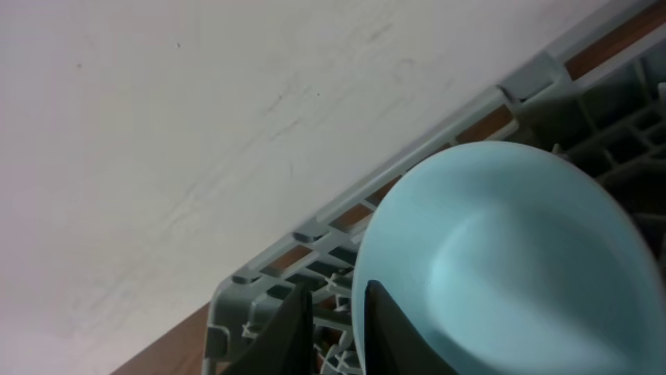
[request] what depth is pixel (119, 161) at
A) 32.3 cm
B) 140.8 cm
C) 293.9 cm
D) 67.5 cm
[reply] A
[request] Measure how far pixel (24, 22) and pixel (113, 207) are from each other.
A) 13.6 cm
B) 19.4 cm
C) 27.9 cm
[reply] B
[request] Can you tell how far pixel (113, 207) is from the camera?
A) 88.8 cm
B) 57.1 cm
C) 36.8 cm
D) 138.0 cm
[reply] C
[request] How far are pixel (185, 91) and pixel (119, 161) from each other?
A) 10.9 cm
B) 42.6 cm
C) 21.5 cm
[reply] A
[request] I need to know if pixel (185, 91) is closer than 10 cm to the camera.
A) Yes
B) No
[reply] B
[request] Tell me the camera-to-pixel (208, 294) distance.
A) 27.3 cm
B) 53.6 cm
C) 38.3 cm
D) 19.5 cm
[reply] B
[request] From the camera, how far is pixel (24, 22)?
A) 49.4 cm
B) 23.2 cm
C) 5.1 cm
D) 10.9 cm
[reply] B
